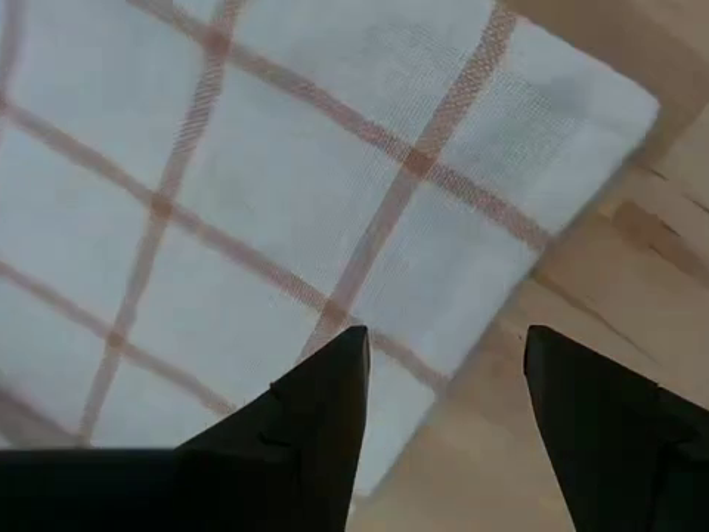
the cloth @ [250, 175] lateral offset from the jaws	left by 60 mm
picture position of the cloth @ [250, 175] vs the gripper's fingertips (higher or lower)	higher
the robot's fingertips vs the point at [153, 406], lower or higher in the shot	higher
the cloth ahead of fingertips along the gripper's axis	58 mm
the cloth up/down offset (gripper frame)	up by 30 mm
